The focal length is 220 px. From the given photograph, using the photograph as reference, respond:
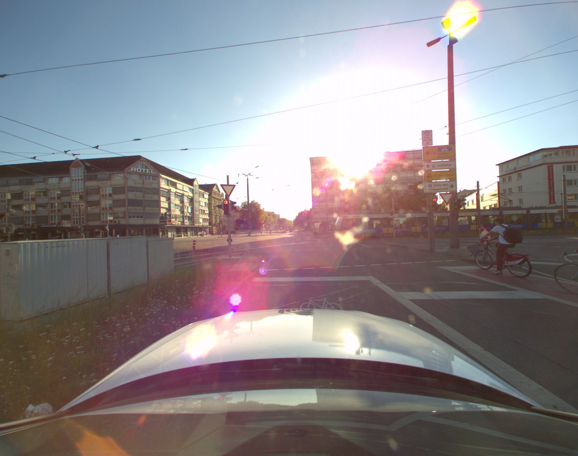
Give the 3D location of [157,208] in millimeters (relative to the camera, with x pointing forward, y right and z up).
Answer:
(53084, -33277, 4324)

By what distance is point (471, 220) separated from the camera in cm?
2881

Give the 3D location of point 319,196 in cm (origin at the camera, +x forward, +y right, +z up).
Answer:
(5521, 675, 758)

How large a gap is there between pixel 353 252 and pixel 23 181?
265 feet

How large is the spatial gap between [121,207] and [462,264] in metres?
62.3

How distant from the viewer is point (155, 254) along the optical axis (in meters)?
5.22

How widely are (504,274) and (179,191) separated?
69684 millimetres

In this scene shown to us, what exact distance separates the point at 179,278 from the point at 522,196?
225 ft

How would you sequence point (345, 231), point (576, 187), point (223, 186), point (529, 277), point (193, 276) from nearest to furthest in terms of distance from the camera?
point (193, 276), point (529, 277), point (223, 186), point (345, 231), point (576, 187)

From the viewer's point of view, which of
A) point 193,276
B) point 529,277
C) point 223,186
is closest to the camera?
point 193,276

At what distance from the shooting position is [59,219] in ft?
170

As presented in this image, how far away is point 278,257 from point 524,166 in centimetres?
6399

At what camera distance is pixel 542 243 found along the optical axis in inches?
605

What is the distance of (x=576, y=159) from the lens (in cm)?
4238

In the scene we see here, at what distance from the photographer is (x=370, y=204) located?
53.8 m

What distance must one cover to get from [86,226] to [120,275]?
64339 millimetres

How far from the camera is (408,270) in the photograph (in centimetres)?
735

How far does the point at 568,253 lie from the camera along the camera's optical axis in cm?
468

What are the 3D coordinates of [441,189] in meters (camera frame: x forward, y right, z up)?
(12.72, 8.74, 2.17)

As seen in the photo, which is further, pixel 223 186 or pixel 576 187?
pixel 576 187

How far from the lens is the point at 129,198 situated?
4987cm

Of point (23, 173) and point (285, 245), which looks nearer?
point (285, 245)

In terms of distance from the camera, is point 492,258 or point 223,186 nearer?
point 492,258
